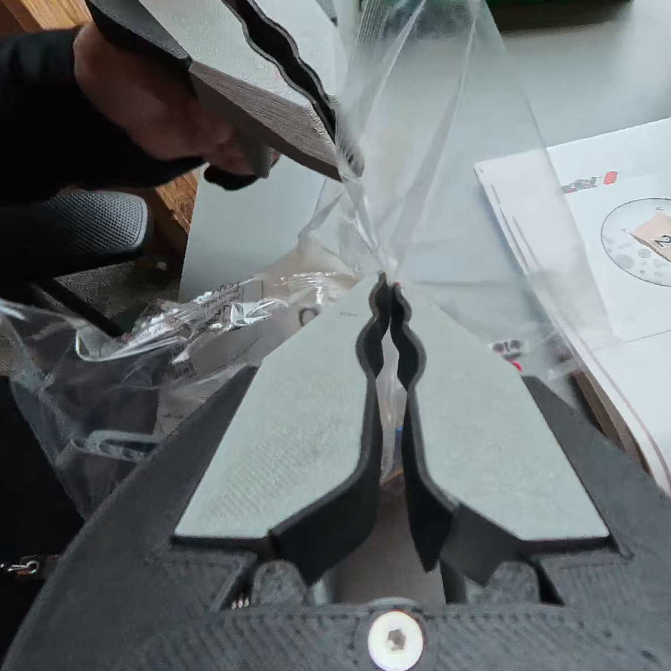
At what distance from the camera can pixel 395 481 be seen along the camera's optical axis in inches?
9.84

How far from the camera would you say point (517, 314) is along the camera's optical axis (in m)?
0.27

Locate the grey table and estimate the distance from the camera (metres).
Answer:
(614, 69), 0.370 metres

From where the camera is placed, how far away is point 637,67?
36.6 centimetres

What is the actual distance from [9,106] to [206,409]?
294 millimetres

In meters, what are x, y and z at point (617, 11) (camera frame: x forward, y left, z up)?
(0.405, -0.277, 0.316)

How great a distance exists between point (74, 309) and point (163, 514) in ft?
3.37

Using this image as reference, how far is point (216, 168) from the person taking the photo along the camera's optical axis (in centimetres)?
27.0

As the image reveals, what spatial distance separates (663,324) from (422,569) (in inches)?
7.61

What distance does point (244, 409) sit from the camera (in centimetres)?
8.9

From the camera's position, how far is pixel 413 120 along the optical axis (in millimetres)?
138

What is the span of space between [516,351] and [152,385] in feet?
0.64

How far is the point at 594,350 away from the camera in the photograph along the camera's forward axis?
244mm

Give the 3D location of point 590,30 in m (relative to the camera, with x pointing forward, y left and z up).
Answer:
(0.399, -0.245, 0.290)

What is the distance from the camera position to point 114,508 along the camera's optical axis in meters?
0.07
